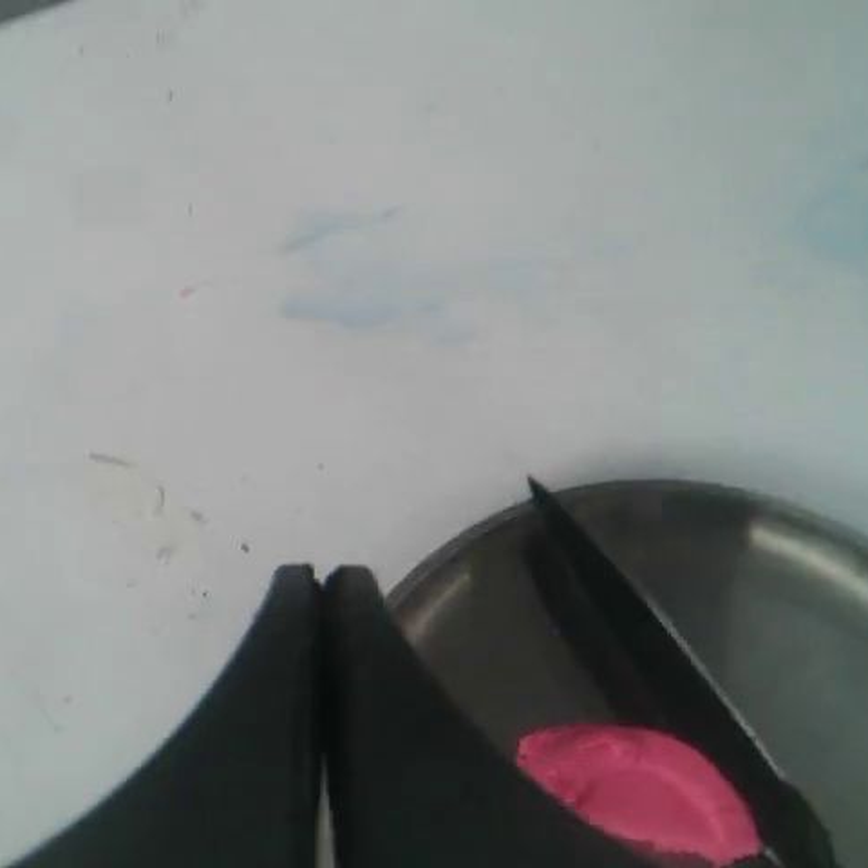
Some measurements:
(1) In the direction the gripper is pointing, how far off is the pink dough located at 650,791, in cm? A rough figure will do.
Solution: 9
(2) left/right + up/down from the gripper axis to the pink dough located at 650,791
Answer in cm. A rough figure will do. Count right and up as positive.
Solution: 9, -12
